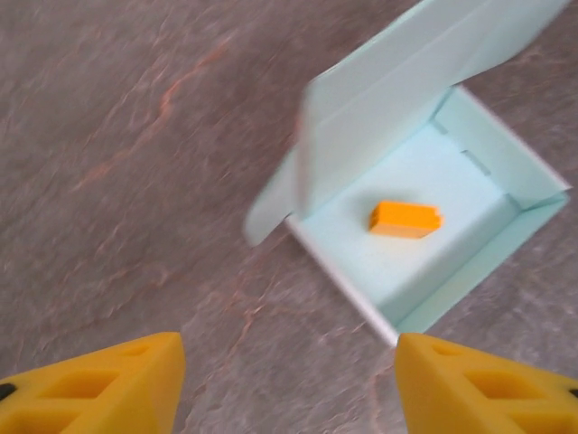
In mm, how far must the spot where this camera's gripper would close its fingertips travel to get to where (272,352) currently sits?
159

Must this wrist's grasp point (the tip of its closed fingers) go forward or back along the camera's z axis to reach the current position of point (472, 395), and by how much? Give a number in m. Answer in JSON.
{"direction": "back", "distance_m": 0.033}

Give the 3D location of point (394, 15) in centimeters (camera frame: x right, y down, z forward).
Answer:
(9.8, -18.0, 31.5)

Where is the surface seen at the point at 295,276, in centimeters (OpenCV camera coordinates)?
(0.8, 4.2, 25.5)

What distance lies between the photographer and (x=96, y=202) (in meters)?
0.27

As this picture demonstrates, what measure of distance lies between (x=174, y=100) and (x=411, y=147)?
19.6 centimetres

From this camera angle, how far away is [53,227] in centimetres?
26.6

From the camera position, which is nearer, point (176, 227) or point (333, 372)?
point (333, 372)

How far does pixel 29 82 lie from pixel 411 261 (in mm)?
345

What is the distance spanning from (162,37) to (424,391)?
335 millimetres

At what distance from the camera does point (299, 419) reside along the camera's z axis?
0.756 ft

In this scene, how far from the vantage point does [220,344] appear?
0.24 m

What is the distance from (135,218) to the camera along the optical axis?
268 millimetres

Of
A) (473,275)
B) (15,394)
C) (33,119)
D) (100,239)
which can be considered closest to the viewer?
(15,394)

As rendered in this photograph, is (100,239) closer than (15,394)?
No

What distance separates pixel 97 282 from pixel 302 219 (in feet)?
0.51

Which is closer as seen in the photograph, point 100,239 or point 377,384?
point 377,384

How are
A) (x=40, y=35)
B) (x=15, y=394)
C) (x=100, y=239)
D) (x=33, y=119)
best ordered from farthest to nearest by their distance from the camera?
(x=40, y=35)
(x=33, y=119)
(x=100, y=239)
(x=15, y=394)

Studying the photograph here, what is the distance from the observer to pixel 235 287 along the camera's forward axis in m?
0.25

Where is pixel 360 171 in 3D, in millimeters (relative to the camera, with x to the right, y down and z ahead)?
(56, -34, 263)

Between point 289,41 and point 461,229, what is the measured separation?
21.1cm

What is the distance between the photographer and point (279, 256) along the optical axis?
0.849 ft

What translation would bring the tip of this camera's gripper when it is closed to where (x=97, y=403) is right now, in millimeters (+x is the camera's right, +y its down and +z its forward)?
(-32, -4, -35)

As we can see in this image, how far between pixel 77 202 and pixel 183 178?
84 millimetres

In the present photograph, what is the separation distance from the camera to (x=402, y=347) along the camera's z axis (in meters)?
0.09

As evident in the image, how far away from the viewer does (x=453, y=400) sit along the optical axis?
63 millimetres

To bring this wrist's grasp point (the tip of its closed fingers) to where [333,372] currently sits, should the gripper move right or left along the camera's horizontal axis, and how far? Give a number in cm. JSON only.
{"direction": "right", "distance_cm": 3.2}
